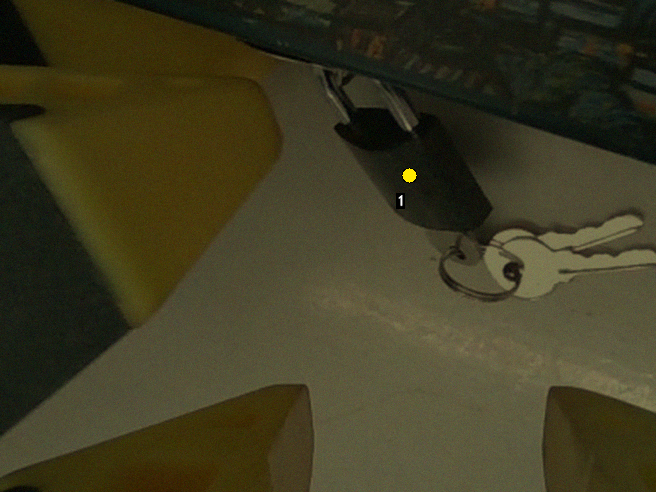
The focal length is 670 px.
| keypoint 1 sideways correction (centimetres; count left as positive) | +0.4 |
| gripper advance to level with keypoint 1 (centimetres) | 6.3 |
